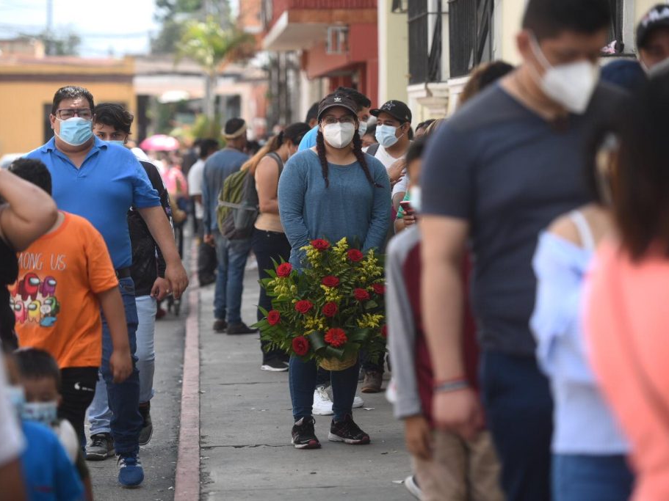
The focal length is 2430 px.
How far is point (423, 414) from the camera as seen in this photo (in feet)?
25.7

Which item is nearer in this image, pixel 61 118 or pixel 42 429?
pixel 42 429

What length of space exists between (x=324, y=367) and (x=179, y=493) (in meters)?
1.88

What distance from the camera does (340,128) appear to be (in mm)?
14961

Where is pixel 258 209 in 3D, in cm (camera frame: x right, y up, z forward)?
(-69, 37, 2197)

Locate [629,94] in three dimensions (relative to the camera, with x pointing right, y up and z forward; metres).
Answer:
(0.66, 0.35, 5.46)

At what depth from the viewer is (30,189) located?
413 inches

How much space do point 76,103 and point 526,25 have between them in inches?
261

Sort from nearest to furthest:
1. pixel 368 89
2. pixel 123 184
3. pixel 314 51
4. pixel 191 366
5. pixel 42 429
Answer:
1. pixel 42 429
2. pixel 123 184
3. pixel 191 366
4. pixel 368 89
5. pixel 314 51

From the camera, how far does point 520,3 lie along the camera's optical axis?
19044 millimetres

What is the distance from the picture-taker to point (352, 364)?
14.8 meters

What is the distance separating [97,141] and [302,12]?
25.9 m

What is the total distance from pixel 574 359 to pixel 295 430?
9.04 m

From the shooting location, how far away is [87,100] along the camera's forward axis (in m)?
13.4

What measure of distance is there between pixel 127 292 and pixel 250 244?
34.4 feet

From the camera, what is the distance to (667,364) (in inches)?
184

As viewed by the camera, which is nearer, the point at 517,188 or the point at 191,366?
the point at 517,188

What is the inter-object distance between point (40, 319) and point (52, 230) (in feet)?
1.42

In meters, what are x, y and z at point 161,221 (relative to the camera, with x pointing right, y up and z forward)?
(-0.99, 0.16, 13.82)

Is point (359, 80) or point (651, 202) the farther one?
point (359, 80)

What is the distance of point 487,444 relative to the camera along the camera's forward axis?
754 centimetres

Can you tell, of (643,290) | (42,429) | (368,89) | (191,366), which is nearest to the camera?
(643,290)

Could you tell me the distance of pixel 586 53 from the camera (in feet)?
22.4
